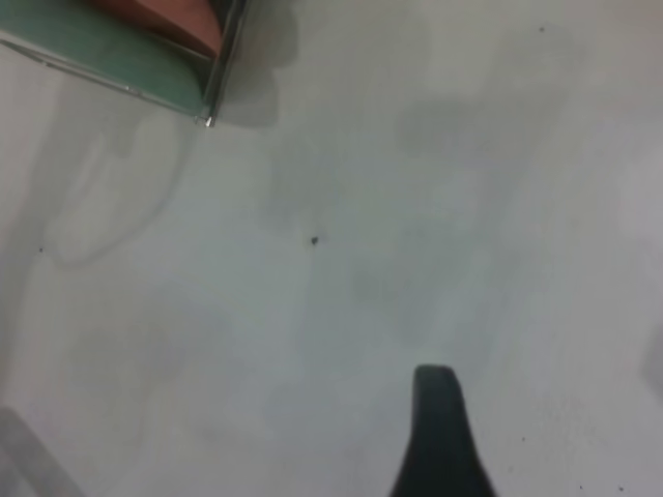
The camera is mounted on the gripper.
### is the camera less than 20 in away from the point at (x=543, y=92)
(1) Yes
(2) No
1

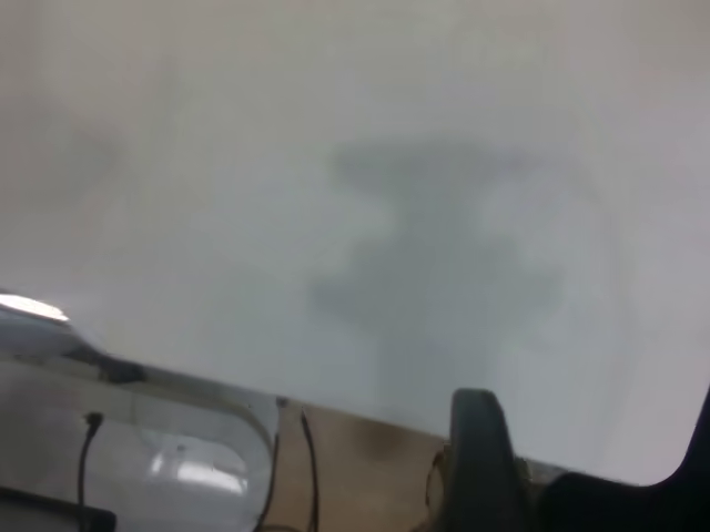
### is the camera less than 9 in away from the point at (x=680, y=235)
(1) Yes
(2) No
2

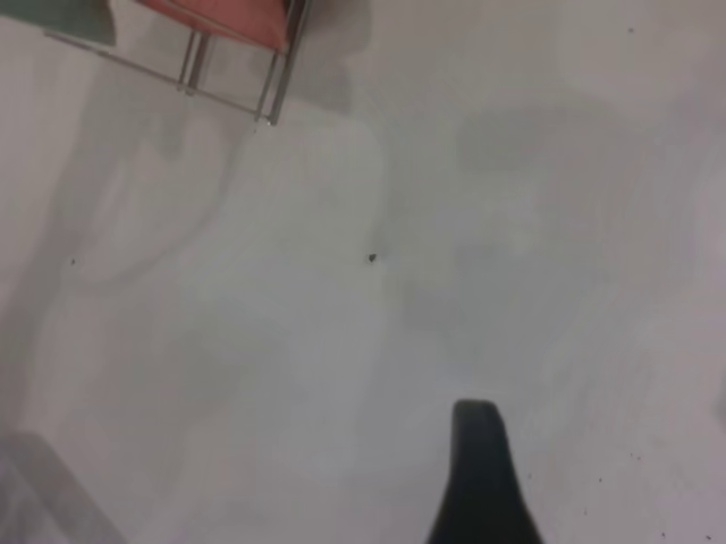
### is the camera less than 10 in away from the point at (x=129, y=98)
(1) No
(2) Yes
1

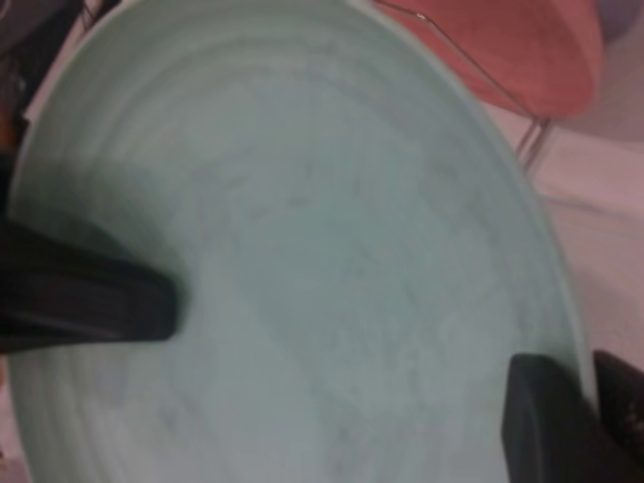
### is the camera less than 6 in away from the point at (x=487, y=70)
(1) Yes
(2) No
2

